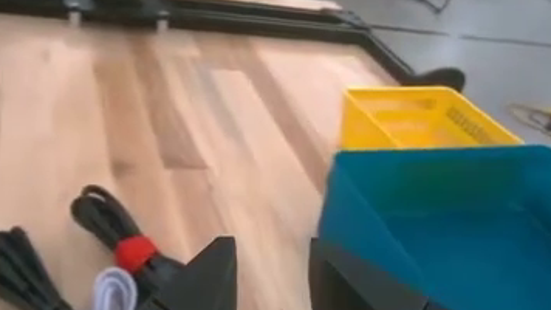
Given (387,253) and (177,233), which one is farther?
(177,233)

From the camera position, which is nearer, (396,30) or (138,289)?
(138,289)

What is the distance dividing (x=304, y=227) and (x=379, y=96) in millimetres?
187

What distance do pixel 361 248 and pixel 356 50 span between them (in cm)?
47.3

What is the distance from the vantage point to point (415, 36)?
368.5 cm

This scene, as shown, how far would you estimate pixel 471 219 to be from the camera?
48.2 centimetres

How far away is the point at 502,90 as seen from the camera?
3283 mm

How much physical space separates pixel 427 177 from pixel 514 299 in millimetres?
115

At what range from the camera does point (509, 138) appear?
515mm

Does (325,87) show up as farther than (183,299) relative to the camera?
Yes

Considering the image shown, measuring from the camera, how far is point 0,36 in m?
0.520

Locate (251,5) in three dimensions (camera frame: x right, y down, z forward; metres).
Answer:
(-0.037, -0.221, 0.755)

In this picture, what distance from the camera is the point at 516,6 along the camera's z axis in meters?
4.818

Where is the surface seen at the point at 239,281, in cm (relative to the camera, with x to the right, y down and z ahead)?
(-2.5, 8.7, 34.4)

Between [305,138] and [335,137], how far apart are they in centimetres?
3.7

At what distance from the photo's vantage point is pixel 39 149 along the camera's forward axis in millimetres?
392

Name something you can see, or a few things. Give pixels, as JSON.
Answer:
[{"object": "red band", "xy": [136, 253]}]

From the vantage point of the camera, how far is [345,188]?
360 millimetres
